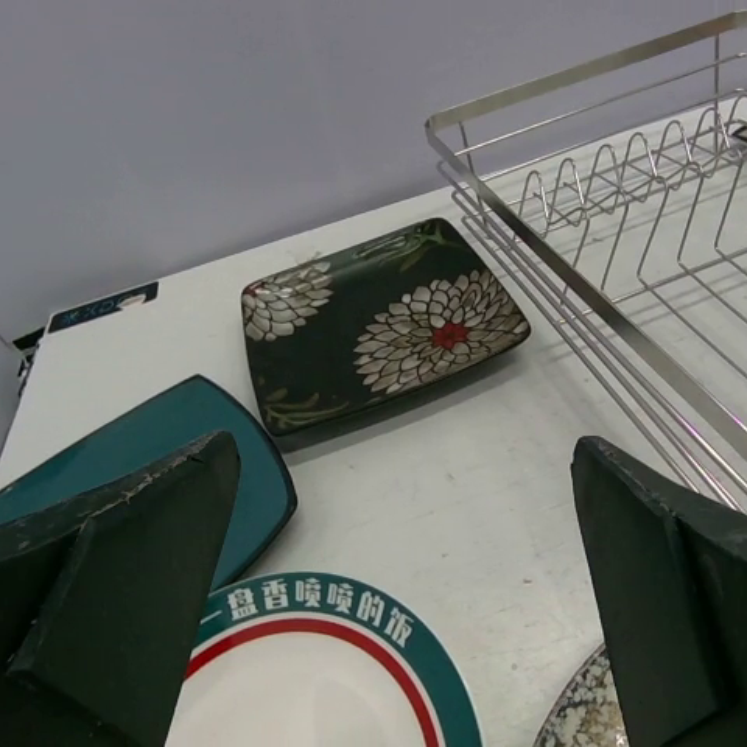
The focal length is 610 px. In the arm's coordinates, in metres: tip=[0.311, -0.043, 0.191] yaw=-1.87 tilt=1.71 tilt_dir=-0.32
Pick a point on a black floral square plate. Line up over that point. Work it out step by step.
Black floral square plate: at (361, 326)
Spot straight below the gripper: (492, 715)
Offset right in the image: about -0.080 m
Offset up in the image: about 0.283 m
Image right, in the arm's axes = (cos(yaw), sin(yaw)) = (cos(-1.87), sin(-1.87)) = (-0.295, -0.956)
Image up, in the arm's axes = (-sin(yaw), cos(yaw)) = (0.956, -0.295)
Move = offset right * image right + offset up * image up = -0.080 * (-0.295, -0.956) + 0.283 * (0.956, -0.295) = (0.294, -0.007) m
Goal = tip + move = (0.311, -0.043) + (0.294, -0.007) = (0.605, -0.050) m
Distance to move = sqrt(0.294^2 + (-0.007)^2) = 0.294 m
Lined up to begin with (within 0.02 m)? 0.294 >= 0.02, so no
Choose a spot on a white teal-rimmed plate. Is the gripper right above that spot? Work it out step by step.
White teal-rimmed plate: at (308, 660)
Spot straight below the gripper: (492, 715)
Offset right in the image: about -0.087 m
Offset up in the image: about 0.029 m
Image right, in the arm's axes = (cos(yaw), sin(yaw)) = (cos(-1.87), sin(-1.87)) = (-0.295, -0.956)
Image up, in the arm's axes = (-sin(yaw), cos(yaw)) = (0.956, -0.295)
Move = offset right * image right + offset up * image up = -0.087 * (-0.295, -0.956) + 0.029 * (0.956, -0.295) = (0.053, 0.075) m
Goal = tip + move = (0.311, -0.043) + (0.053, 0.075) = (0.364, 0.032) m
Distance to move = sqrt(0.053^2 + 0.075^2) = 0.092 m
Lined up (within 0.02 m)? 0.092 >= 0.02, so no
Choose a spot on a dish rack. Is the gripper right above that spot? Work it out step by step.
Dish rack: at (738, 287)
Spot straight below the gripper: (492, 715)
Offset right in the image: about 0.199 m
Offset up in the image: about 0.272 m
Image right, in the arm's axes = (cos(yaw), sin(yaw)) = (cos(-1.87), sin(-1.87)) = (-0.295, -0.956)
Image up, in the arm's axes = (-sin(yaw), cos(yaw)) = (0.956, -0.295)
Move = offset right * image right + offset up * image up = 0.199 * (-0.295, -0.956) + 0.272 * (0.956, -0.295) = (0.201, -0.270) m
Goal = tip + move = (0.311, -0.043) + (0.201, -0.270) = (0.512, -0.313) m
Distance to move = sqrt(0.201^2 + (-0.270)^2) = 0.337 m
Lined up (within 0.02 m)? 0.337 >= 0.02, so no
